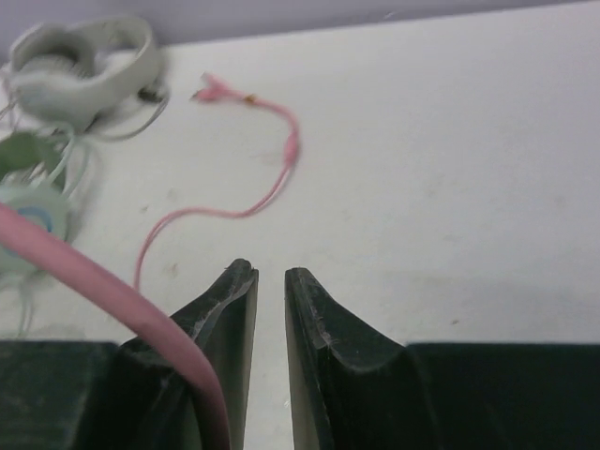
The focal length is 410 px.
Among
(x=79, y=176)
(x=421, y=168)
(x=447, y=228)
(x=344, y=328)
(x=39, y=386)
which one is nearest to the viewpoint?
(x=39, y=386)

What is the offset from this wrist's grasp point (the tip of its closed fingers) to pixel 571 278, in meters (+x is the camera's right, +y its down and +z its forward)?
(0.219, 0.023, 0.172)

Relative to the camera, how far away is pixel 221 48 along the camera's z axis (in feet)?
1.879

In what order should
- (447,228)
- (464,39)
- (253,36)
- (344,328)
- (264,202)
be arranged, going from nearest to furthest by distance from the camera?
(344,328)
(447,228)
(264,202)
(464,39)
(253,36)

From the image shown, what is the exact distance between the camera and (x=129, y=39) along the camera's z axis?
604 mm

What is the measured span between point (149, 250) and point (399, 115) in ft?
1.004

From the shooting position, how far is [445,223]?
0.368 meters

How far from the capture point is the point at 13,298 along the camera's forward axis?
45.6 cm

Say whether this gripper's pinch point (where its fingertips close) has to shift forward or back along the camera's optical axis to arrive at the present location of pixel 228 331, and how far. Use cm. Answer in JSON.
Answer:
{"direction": "back", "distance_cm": 5.3}

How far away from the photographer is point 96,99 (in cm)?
51.3

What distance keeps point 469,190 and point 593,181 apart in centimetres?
9.7

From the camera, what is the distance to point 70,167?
1.762 feet

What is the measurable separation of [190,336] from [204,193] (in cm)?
38.8

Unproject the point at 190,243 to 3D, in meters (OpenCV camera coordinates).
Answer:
(-0.117, 0.019, 0.427)

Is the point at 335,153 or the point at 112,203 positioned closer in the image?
the point at 335,153

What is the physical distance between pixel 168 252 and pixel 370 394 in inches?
16.19

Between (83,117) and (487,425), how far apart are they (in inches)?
23.87

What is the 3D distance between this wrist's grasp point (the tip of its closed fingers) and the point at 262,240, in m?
0.259

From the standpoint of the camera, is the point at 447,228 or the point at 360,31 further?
the point at 360,31

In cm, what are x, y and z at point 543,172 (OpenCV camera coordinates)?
(21.3, -4.6, 36.7)

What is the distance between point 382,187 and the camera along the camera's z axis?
1.316ft

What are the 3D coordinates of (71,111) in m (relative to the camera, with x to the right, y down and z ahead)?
(-0.302, -0.151, 0.518)

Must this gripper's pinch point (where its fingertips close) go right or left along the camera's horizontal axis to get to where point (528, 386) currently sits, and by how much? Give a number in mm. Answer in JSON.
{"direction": "right", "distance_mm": 29}

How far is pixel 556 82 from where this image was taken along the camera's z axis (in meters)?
0.407

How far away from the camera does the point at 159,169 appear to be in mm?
492

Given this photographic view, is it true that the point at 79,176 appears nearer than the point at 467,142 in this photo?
No

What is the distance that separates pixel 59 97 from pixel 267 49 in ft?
0.912
